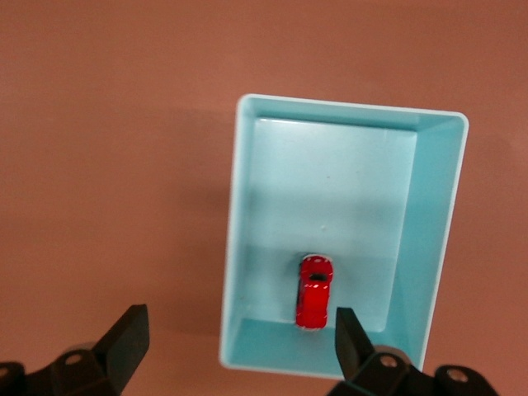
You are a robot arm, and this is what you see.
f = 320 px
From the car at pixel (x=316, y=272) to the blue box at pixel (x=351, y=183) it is 13.2cm.
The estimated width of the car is 4.2cm.
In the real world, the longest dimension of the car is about 10.3cm.
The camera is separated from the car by 43.2cm.
